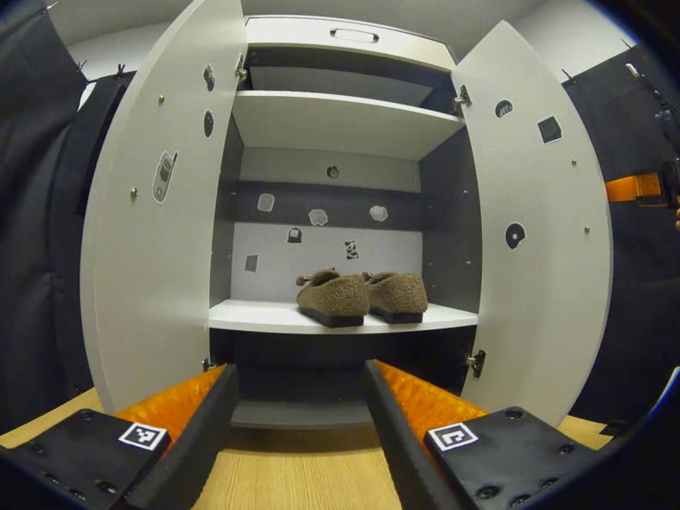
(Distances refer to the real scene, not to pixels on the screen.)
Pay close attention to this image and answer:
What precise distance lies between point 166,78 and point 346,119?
42.2 cm

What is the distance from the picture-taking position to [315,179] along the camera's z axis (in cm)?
65.7

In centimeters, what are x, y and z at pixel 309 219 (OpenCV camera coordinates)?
(-7.2, -9.6, 66.1)

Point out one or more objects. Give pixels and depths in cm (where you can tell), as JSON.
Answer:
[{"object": "white shoe cabinet", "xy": [346, 124], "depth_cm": 53.0}, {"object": "wooden floor", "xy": [295, 487]}]

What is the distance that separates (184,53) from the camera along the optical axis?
0.528ft

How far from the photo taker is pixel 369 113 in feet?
1.58

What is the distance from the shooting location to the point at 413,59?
0.44 metres

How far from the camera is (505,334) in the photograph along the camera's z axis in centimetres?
39.2

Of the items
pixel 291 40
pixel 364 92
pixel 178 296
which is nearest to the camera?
pixel 178 296

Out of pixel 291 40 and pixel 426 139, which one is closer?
pixel 291 40

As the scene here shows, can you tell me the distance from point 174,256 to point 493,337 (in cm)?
50.2

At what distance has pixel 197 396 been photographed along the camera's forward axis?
0.331 feet

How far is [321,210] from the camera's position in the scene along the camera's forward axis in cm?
66.5

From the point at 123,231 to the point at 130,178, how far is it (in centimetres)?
4.3

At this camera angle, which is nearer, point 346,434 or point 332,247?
point 346,434

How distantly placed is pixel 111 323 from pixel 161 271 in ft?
0.29

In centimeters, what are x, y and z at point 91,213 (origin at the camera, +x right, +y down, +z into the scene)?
(-14.7, -2.6, 11.4)

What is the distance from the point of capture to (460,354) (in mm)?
501
